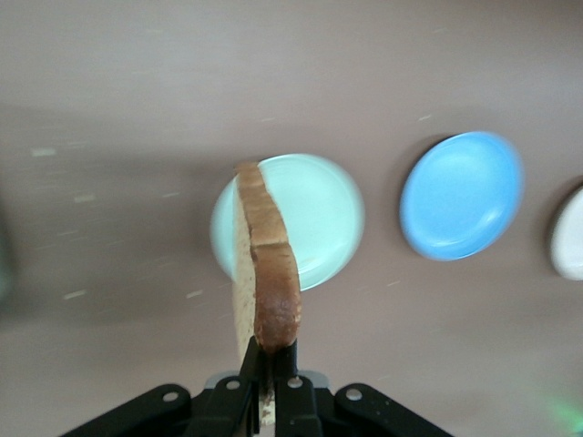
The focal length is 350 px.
- Tell me how far into the scene the slice at (269, 264) sits, measured from the camera. Answer in centimetres.
- About 14.4 cm from the camera.
- Let me know how far beyond the spot at pixel (49, 42) the spot at pixel (372, 216) sits along the viewing direction. Answer in centimetres.
- My estimate is 14.7 cm.
- How far away does the blue plate at (462, 196) sit from the point where this was shot (centimetres)?
- I'd say 54.0 cm.
- Quick one: depth of the pale green plate at (322, 214) (centimetres)?
- The camera is 50.2 cm from the pale green plate at (322, 214).
